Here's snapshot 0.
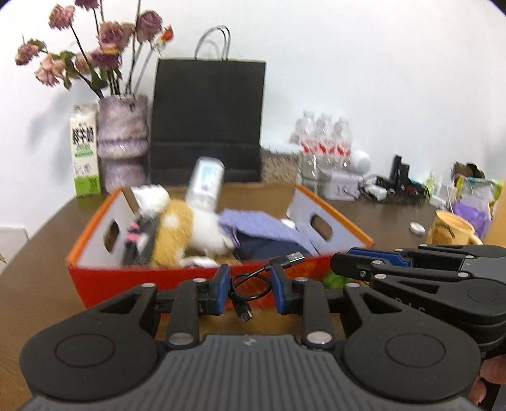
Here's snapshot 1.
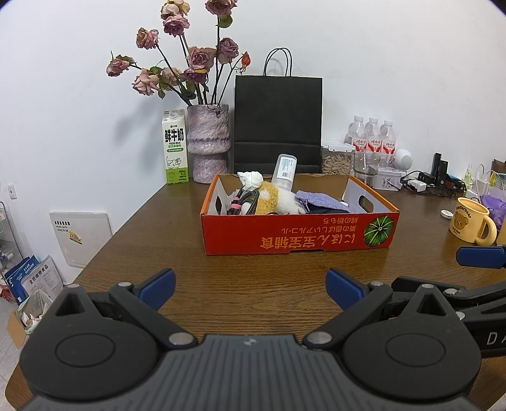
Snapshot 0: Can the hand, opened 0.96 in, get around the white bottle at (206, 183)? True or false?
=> false
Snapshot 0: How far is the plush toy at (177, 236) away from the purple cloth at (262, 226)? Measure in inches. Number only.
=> 4.5
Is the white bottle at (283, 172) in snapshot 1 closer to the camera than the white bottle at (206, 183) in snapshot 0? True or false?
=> false
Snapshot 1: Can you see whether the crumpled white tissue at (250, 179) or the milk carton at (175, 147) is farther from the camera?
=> milk carton
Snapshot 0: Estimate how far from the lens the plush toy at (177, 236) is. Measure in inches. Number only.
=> 10.8
